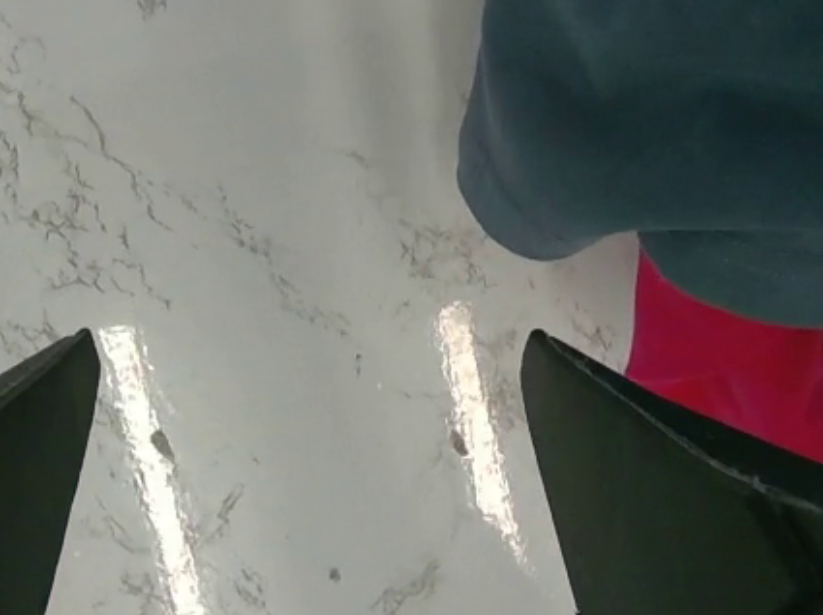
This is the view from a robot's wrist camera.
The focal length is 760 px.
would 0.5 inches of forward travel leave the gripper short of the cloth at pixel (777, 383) Yes.
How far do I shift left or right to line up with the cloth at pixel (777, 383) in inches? 5.2 right
